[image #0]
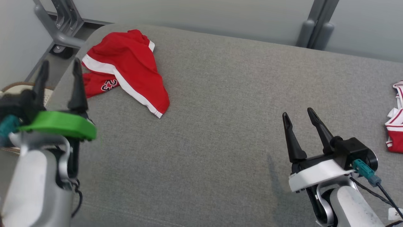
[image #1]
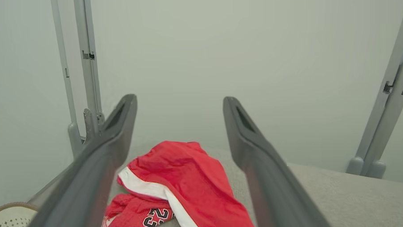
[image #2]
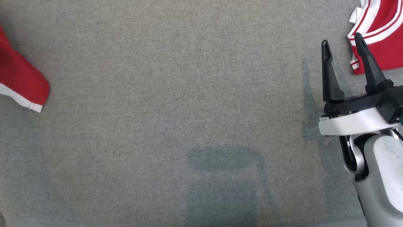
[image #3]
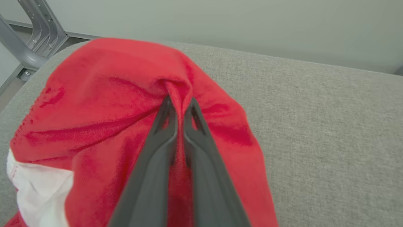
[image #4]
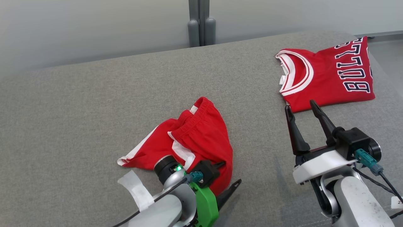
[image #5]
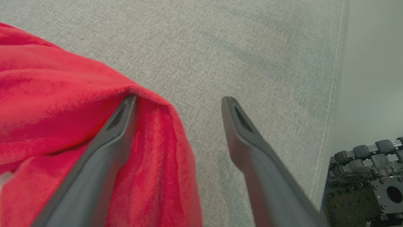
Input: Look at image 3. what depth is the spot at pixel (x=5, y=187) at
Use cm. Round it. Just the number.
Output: 14
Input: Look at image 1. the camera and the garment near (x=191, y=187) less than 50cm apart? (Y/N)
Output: Y
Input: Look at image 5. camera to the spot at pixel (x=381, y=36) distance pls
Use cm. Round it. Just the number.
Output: 70
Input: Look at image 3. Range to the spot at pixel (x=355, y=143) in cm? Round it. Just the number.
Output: 16
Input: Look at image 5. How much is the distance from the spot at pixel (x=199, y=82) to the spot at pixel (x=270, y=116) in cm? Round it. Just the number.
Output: 6
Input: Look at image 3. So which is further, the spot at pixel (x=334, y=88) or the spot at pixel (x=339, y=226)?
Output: spot at pixel (x=334, y=88)
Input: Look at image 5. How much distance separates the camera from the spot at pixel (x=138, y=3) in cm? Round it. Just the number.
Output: 22
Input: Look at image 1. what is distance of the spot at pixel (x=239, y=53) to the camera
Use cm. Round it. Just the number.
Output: 68
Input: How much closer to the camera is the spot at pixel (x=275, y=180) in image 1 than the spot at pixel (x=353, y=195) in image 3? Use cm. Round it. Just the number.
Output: 7
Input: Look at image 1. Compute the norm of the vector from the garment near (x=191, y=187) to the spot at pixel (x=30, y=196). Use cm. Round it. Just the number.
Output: 62
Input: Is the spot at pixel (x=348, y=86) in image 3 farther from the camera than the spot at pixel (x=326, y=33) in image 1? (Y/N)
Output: N
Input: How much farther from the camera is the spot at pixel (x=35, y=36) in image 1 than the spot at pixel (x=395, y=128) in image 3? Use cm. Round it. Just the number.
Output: 37
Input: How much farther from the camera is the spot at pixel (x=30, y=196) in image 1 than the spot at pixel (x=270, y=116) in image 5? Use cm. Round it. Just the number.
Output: 46
